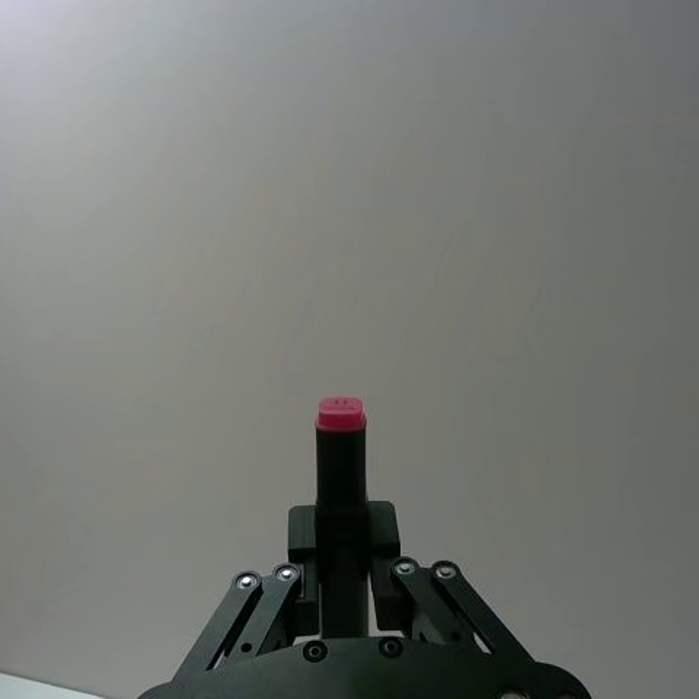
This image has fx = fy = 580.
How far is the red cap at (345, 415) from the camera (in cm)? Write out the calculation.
Real span ≈ 1.3 cm
Edge pixels: (318, 415), (364, 415)
Apparent span = 364 − 318 = 46 px
Depth = focal length × real span / apparent span = 580 × 1.3 / 46 = 16.4 cm
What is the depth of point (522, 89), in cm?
32.2
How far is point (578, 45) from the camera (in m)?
0.303
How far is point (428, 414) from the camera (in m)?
0.391
